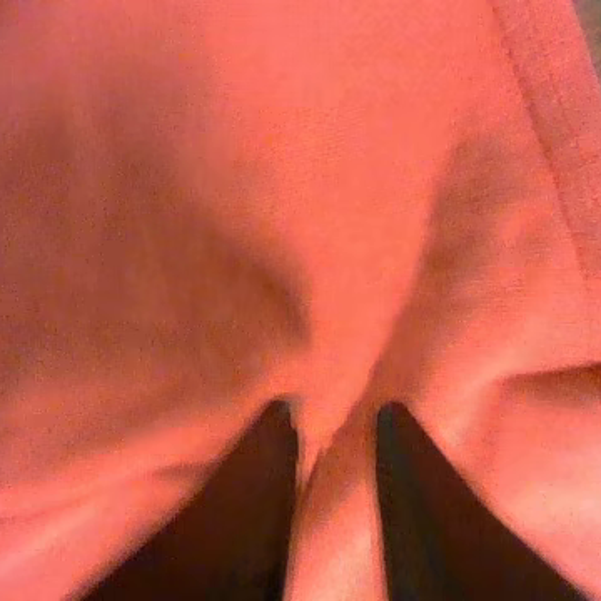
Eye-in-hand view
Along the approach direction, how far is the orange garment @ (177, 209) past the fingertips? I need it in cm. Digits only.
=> 4.9
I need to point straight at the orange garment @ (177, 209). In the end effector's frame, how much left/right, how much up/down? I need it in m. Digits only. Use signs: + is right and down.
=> [-0.036, -0.038]
